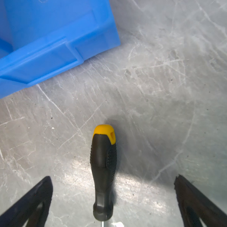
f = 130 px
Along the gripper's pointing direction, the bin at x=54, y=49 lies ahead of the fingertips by 5.7 centimetres.
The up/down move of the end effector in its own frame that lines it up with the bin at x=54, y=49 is 8.2 centimetres up.
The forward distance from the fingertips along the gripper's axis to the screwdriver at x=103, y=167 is 2.2 centimetres.
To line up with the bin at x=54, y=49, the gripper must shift left.
